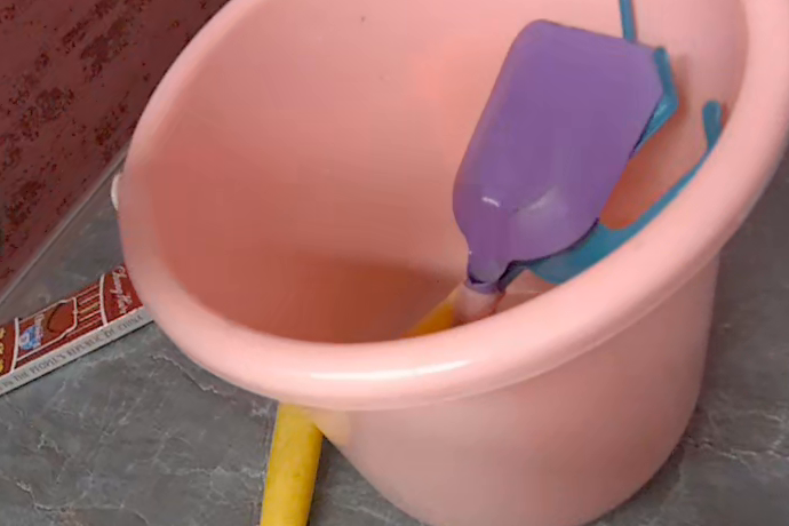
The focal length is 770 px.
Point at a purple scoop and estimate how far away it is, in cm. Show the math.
Location: (572, 106)
Edges: (475, 130), (614, 189)
Size in pixels = √((614 - 475)² + (189 - 130)²) = 151 px
Physical size ≈ 6.1 cm
Distance = focal length · physical size / size in pixels = 770 · 6.1 / 151 = 31.1 cm
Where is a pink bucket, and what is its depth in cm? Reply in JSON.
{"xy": [503, 425], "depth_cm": 23.5}
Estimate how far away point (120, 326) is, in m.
0.496
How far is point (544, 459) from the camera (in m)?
0.259
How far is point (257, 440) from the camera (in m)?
0.423
